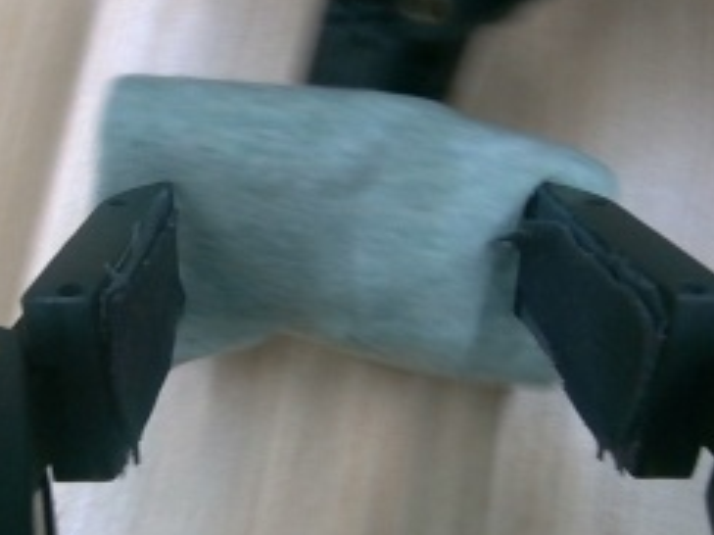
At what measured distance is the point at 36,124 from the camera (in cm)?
15.0

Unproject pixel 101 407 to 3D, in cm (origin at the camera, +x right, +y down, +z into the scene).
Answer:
(-2.9, 1.6, 6.9)

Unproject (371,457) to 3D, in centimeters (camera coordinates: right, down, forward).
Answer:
(0.3, 3.8, 13.1)

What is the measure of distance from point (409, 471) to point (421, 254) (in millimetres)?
59

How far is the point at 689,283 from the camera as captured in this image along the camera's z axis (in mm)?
69

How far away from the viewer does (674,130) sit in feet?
0.458

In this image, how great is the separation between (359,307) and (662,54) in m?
0.099

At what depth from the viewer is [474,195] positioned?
8.7cm

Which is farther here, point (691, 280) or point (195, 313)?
point (195, 313)

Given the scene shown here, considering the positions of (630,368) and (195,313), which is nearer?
(630,368)

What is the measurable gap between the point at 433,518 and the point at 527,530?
0.058ft

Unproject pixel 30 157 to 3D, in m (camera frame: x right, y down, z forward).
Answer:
(-0.080, -0.027, 0.148)

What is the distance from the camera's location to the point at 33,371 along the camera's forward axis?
66 millimetres

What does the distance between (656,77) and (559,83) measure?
0.020 meters

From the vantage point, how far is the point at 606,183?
95 millimetres

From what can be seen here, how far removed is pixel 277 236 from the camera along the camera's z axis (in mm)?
87

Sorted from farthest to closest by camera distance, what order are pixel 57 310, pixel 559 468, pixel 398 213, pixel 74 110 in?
pixel 74 110 > pixel 559 468 > pixel 398 213 > pixel 57 310

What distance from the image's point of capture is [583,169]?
9.3cm

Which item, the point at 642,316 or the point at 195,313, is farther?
the point at 195,313

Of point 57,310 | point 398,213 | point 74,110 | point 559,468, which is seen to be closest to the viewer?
point 57,310

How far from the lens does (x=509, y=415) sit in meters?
0.131

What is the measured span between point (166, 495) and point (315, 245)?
0.075 meters

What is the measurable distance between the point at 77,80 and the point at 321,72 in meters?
0.091
